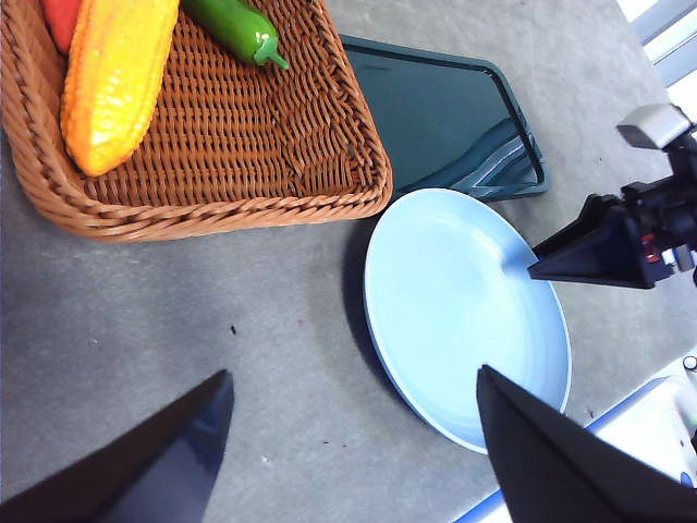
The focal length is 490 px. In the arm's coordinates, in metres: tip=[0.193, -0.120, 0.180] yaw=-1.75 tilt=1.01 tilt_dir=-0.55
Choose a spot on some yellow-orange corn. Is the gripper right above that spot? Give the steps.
Yellow-orange corn: pixel (122, 38)
Where the gripper would land: (192, 474)
Gap right in the image ≈ -0.086 m
Gap up in the image ≈ 0.188 m
Image right, in the arm's axes = (cos(yaw), sin(yaw)) = (cos(-1.75), sin(-1.75)) = (-0.178, -0.984)
Image up, in the arm's axes = (-sin(yaw), cos(yaw)) = (0.984, -0.178)
Move = gap right * image right + gap up * image up = -0.086 * (-0.178, -0.984) + 0.188 * (0.984, -0.178) = (0.200, 0.051) m
New position = tip + move = (0.193, -0.120) + (0.200, 0.051) = (0.393, -0.069) m
Length of the move = sqrt(0.200^2 + 0.051^2) = 0.206 m
Lined up (within 0.02 m)? 0.206 >= 0.02, so no
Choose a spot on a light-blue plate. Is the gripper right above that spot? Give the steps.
Light-blue plate: pixel (453, 300)
Where the gripper would land: (192, 474)
Gap right in the image ≈ 0.179 m
Gap up in the image ≈ 0.139 m
Image right, in the arm's axes = (cos(yaw), sin(yaw)) = (cos(-1.75), sin(-1.75)) = (-0.178, -0.984)
Image up, in the arm's axes = (-sin(yaw), cos(yaw)) = (0.984, -0.178)
Move = gap right * image right + gap up * image up = 0.179 * (-0.178, -0.984) + 0.139 * (0.984, -0.178) = (0.105, -0.201) m
New position = tip + move = (0.193, -0.120) + (0.105, -0.201) = (0.298, -0.321) m
Length of the move = sqrt(0.105^2 + (-0.201)^2) = 0.227 m
Lined up (within 0.02 m)? 0.227 >= 0.02, so no
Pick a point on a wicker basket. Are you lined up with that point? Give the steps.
Wicker basket: pixel (251, 146)
Where the gripper would land: (192, 474)
Gap right in the image ≈ -0.001 m
Gap up in the image ≈ 0.199 m
Image right, in the arm's axes = (cos(yaw), sin(yaw)) = (cos(-1.75), sin(-1.75)) = (-0.178, -0.984)
Image up, in the arm's axes = (-sin(yaw), cos(yaw)) = (0.984, -0.178)
Move = gap right * image right + gap up * image up = -0.001 * (-0.178, -0.984) + 0.199 * (0.984, -0.178) = (0.196, -0.034) m
New position = tip + move = (0.193, -0.120) + (0.196, -0.034) = (0.389, -0.154) m
Length of the move = sqrt(0.196^2 + (-0.034)^2) = 0.199 m
Lined up (within 0.02 m)? 0.199 >= 0.02, so no
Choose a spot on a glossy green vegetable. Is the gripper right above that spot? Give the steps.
Glossy green vegetable: pixel (233, 22)
Where the gripper would land: (192, 474)
Gap right in the image ≈ -0.033 m (measured parallel to the ground, though from here the point appears right of the landing spot)
Gap up in the image ≈ 0.263 m
Image right, in the arm's axes = (cos(yaw), sin(yaw)) = (cos(-1.75), sin(-1.75)) = (-0.178, -0.984)
Image up, in the arm's axes = (-sin(yaw), cos(yaw)) = (0.984, -0.178)
Move = gap right * image right + gap up * image up = -0.033 * (-0.178, -0.984) + 0.263 * (0.984, -0.178) = (0.265, -0.014) m
New position = tip + move = (0.193, -0.120) + (0.265, -0.014) = (0.458, -0.134) m
Length of the move = sqrt(0.265^2 + (-0.014)^2) = 0.265 m
Lined up (within 0.02 m)? 0.265 >= 0.02, so no
